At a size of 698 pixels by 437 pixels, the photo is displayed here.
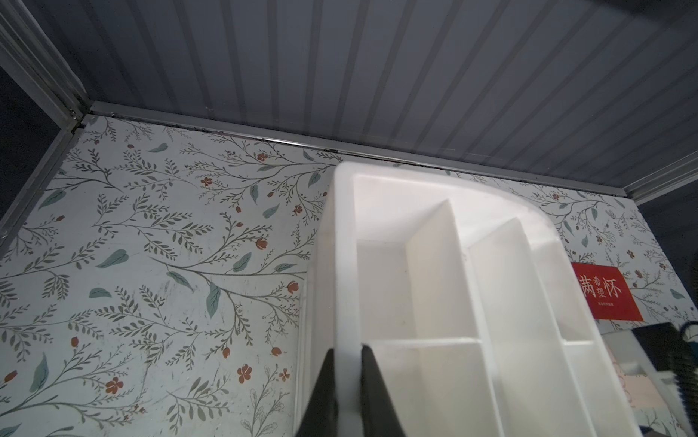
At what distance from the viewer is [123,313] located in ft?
0.963

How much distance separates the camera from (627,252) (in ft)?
1.703

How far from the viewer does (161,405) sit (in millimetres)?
268

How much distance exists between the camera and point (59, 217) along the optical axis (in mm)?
322

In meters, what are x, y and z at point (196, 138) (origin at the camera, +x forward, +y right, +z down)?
(0.413, -0.253, -0.124)

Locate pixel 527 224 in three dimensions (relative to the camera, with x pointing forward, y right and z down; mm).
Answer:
(176, 124, 4)

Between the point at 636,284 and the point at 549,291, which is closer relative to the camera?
the point at 549,291

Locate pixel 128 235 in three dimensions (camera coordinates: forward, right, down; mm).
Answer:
(330, -291, 21)

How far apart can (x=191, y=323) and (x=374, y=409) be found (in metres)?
0.318

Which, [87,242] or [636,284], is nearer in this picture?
[87,242]

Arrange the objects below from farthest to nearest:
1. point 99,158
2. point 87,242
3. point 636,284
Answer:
point 636,284 → point 99,158 → point 87,242

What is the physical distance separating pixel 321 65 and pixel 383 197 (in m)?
0.309

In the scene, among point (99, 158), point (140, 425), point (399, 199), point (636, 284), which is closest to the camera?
point (399, 199)

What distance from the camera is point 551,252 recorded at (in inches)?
6.67

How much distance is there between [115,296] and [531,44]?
62.1cm

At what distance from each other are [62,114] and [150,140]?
0.129 m

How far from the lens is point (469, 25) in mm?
329

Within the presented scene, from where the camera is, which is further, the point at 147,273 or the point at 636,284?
the point at 636,284

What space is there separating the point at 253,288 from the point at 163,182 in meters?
0.204

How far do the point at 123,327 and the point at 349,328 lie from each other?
0.336m

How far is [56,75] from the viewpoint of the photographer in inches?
14.57

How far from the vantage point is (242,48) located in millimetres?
355

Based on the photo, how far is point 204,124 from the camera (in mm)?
434
